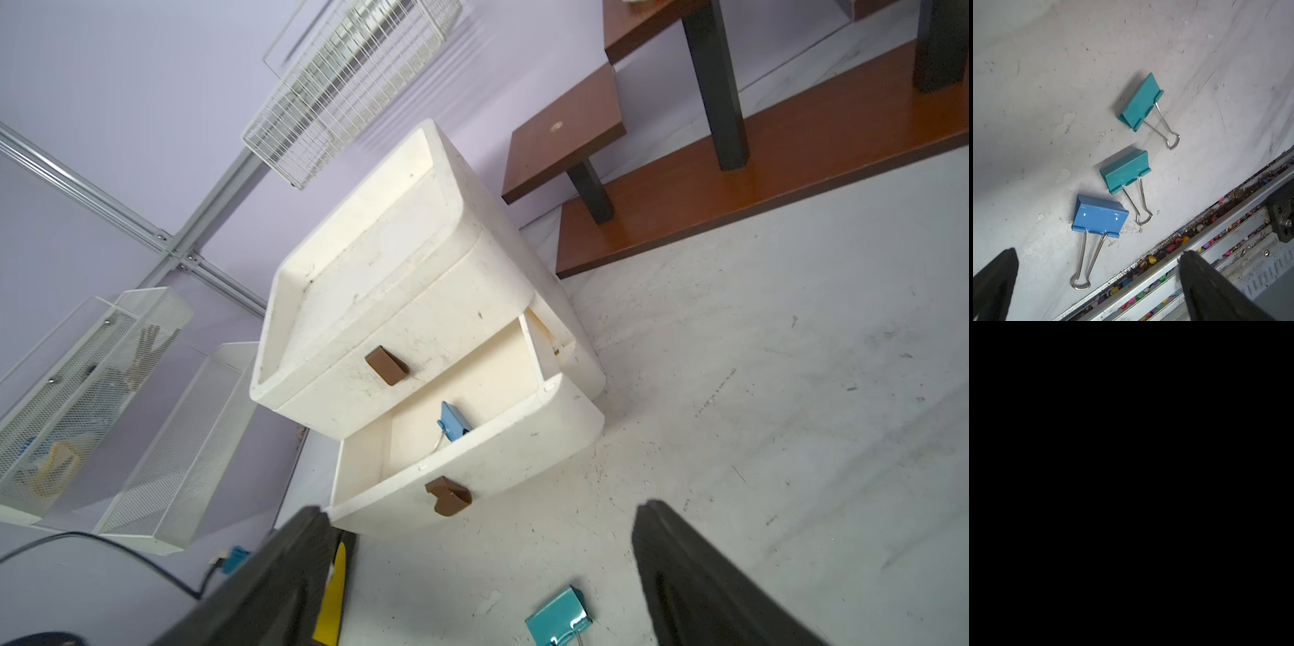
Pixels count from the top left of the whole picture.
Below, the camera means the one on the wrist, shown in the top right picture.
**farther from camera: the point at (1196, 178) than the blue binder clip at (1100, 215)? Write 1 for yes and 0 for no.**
1

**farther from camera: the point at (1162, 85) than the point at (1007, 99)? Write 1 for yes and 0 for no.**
1

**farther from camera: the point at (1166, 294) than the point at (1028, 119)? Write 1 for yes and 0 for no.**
1

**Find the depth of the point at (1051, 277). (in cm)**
17.7 cm.

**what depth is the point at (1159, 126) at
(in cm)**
21.5 cm.

